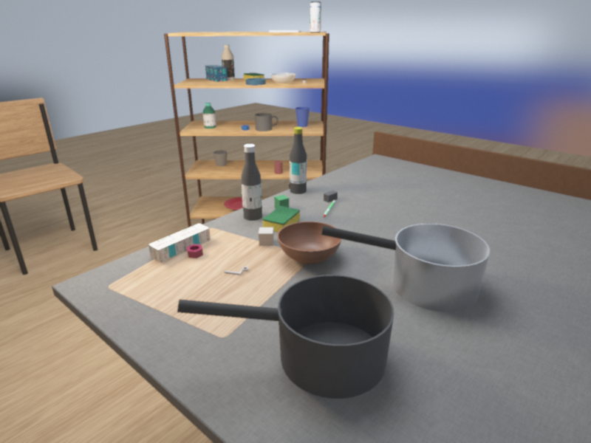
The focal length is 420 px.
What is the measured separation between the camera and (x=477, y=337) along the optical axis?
83.0 cm

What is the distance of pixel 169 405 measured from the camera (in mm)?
1524

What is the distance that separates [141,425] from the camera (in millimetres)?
1449

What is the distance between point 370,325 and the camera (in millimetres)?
824

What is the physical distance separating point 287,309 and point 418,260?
0.966ft

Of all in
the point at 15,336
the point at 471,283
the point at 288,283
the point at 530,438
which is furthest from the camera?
the point at 15,336

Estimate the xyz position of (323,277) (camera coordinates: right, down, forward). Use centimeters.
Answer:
(5.4, 11.0, 82.4)

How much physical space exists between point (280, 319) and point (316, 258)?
34.2 centimetres

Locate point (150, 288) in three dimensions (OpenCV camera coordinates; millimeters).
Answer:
(-338, 156, 987)

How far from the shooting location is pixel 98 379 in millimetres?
1635

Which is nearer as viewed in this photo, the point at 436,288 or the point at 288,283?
the point at 436,288

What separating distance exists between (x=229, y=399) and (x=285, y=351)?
11.9cm

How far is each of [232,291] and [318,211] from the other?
500 mm

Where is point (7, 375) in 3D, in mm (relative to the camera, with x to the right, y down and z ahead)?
(-1129, 603, 1657)

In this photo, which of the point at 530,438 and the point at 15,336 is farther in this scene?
the point at 15,336

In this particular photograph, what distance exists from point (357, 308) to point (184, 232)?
557 mm

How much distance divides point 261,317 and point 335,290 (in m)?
0.183

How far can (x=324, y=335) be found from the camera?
2.728 feet

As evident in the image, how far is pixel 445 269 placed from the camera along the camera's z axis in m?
0.858

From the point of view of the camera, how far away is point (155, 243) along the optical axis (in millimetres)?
1104

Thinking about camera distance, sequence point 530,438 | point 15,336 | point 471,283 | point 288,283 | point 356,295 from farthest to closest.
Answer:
point 15,336 → point 288,283 → point 471,283 → point 356,295 → point 530,438

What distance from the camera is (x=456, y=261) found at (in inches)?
40.78
